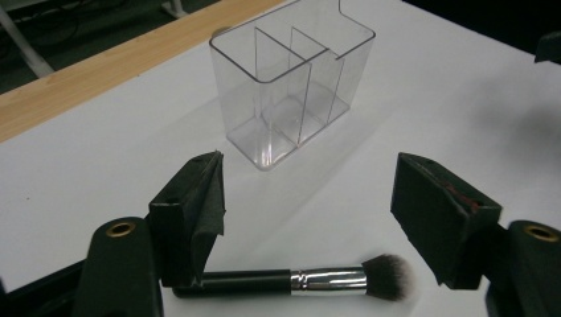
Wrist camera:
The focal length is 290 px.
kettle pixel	No kettle in view.
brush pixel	x=291, y=281
